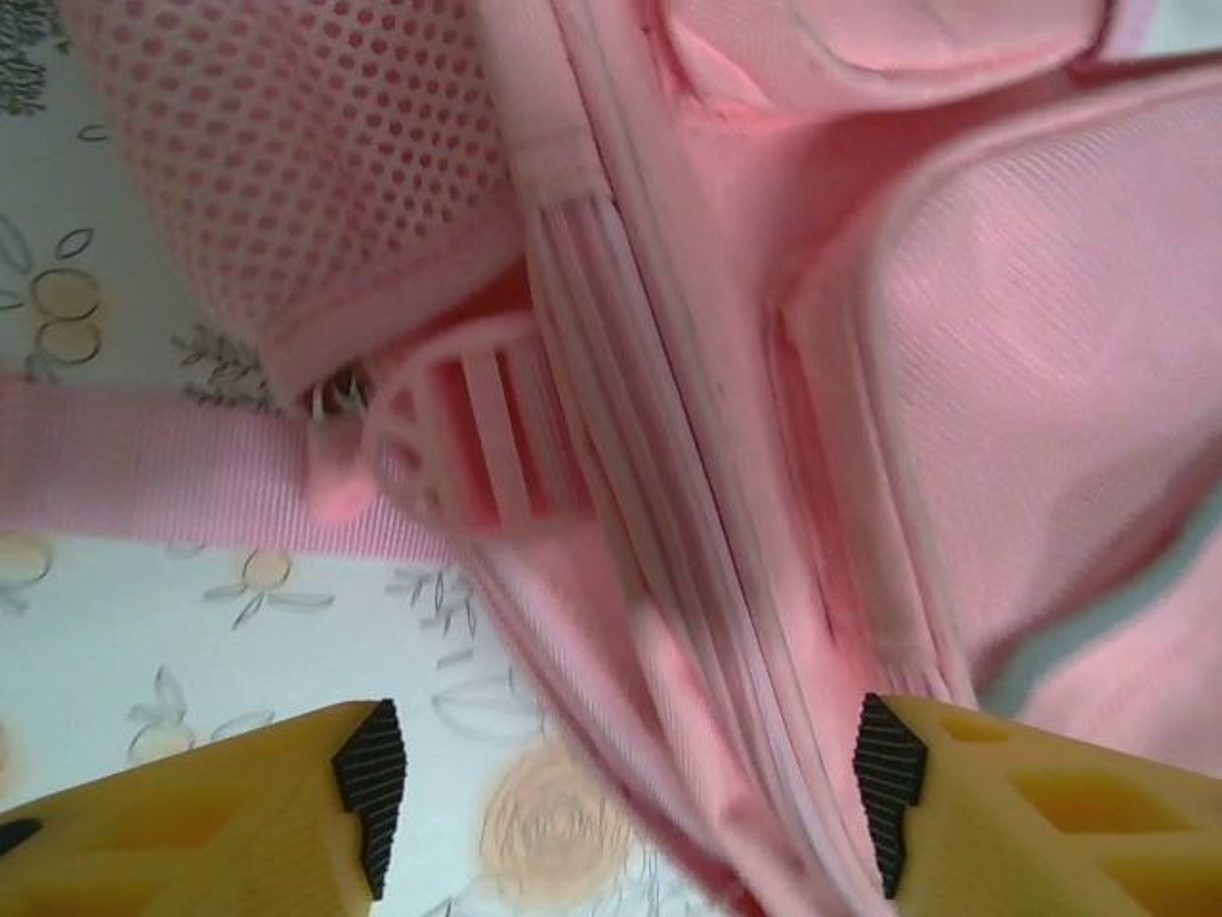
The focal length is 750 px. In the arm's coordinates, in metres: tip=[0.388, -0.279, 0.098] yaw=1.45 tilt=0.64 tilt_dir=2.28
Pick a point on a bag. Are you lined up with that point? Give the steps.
Bag: pixel (569, 297)
Going straight down, the gripper lands at: (475, 622)
Error right in the image ≈ -0.005 m (measured parallel to the ground, though from here the point appears right of the landing spot)
Error up in the image ≈ 0.056 m
Image right, in the arm's axes = (cos(yaw), sin(yaw)) = (cos(1.45), sin(1.45)) = (0.121, 0.993)
Image up, in the arm's axes = (-sin(yaw), cos(yaw)) = (-0.993, 0.121)
Move = error right * image right + error up * image up = -0.005 * (0.121, 0.993) + 0.056 * (-0.993, 0.121) = (-0.056, 0.002) m
Target = tip + move = (0.388, -0.279) + (-0.056, 0.002) = (0.332, -0.277) m
Length of the move = sqrt((-0.056)^2 + 0.002^2) = 0.056 m
Lined up (within 0.02 m)? 0.056 >= 0.02, so no
